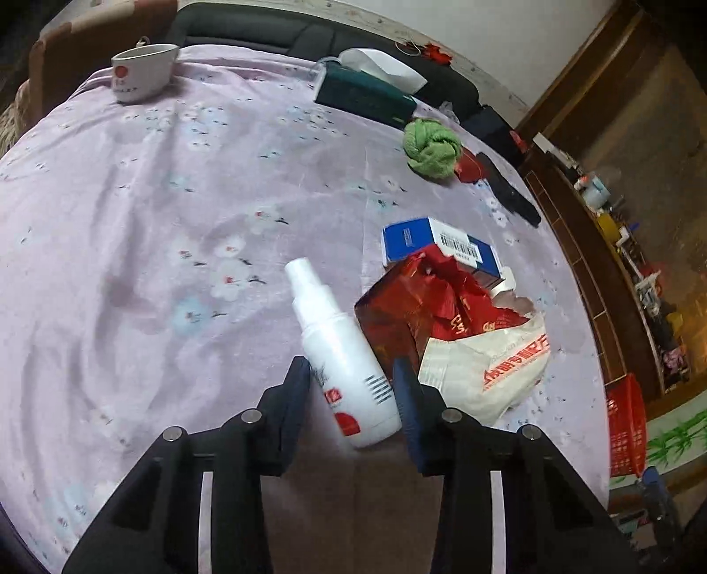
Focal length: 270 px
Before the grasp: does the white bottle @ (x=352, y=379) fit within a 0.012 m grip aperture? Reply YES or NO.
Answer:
NO.
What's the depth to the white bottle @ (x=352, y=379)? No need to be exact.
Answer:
Estimated at 11 cm.
